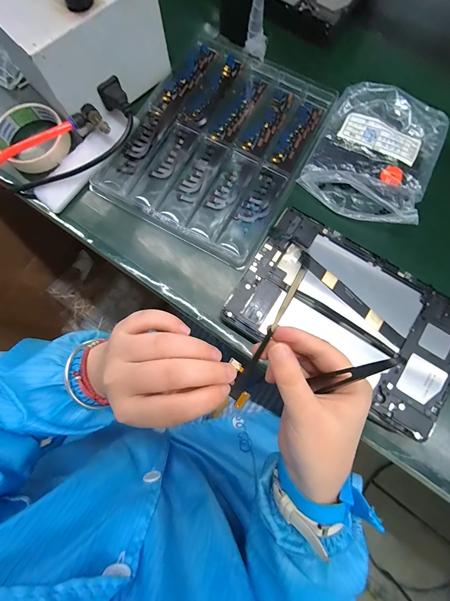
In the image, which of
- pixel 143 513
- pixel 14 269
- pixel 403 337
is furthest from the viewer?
pixel 14 269

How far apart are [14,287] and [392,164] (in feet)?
2.77

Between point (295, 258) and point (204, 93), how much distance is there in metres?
0.26

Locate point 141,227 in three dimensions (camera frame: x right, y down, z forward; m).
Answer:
(-0.101, -0.089, 0.335)

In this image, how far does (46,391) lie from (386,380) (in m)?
0.32

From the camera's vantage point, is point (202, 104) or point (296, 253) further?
point (202, 104)

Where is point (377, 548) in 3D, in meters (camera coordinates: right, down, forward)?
(0.495, 0.801, 0.894)

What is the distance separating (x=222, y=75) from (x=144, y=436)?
49.5 centimetres

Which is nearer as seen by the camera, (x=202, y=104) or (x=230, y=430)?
(x=202, y=104)

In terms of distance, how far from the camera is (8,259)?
67.0 centimetres

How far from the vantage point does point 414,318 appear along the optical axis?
296 millimetres

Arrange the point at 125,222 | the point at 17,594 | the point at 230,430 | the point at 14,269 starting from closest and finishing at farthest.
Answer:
the point at 17,594
the point at 125,222
the point at 230,430
the point at 14,269

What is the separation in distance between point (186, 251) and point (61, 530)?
27.6 centimetres

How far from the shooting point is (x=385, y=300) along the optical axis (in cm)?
29.9

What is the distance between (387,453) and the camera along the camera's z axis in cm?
29.2

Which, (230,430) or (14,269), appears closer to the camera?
(230,430)

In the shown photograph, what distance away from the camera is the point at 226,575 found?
22.6 centimetres

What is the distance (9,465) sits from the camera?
0.840 feet

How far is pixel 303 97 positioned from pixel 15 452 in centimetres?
52.7

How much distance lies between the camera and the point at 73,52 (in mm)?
287

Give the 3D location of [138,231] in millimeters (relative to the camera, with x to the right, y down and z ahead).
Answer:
(-105, -84, 335)

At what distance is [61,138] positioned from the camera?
34.0 centimetres

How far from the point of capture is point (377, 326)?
0.29 m
